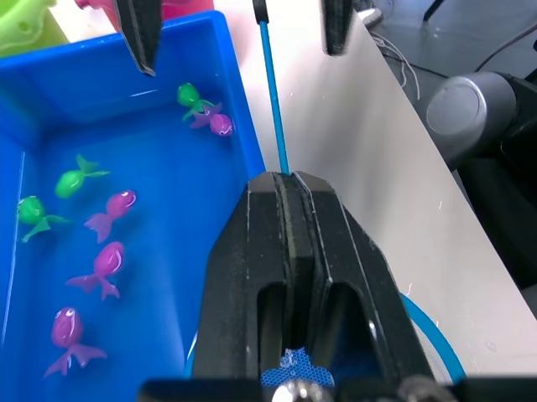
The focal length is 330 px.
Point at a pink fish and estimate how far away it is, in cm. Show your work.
Pixel: (120, 203)
Opposite edges: (96, 230), (134, 192)
Size in pixels = sqrt((134 - 96)^2 + (230 - 192)^2) = 54 px
Actual size ≈ 3.7 cm
Distance = focal length * actual size / size in pixels = 330 * 3.7 / 54 = 22.6 cm
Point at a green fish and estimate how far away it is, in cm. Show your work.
Pixel: (71, 180)
Opposite edges: (56, 185), (95, 162)
Size in pixels = sqrt((95 - 56)^2 + (185 - 162)^2) = 45 px
Actual size ≈ 3.3 cm
Distance = focal length * actual size / size in pixels = 330 * 3.3 / 45 = 24.2 cm
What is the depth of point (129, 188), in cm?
25.1
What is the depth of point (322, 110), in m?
0.306
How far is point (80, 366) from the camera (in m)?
0.192
